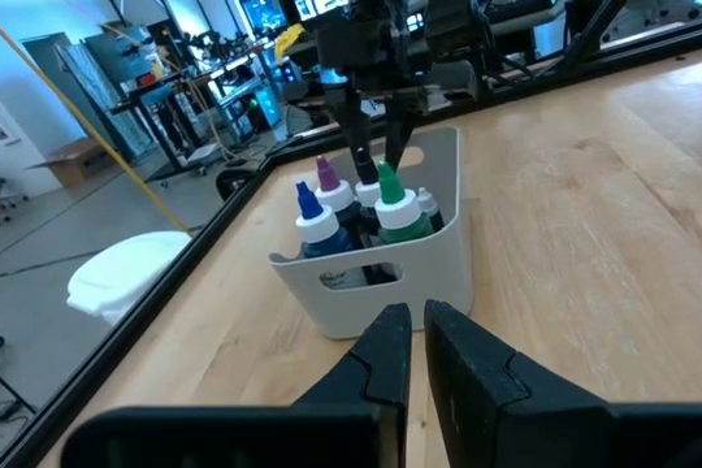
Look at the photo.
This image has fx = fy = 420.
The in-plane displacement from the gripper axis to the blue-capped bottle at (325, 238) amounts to 4.3 cm left and 4.1 cm down.
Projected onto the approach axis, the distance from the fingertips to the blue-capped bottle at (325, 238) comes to 16.9 cm.
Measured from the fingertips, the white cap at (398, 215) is 15.3 cm away.
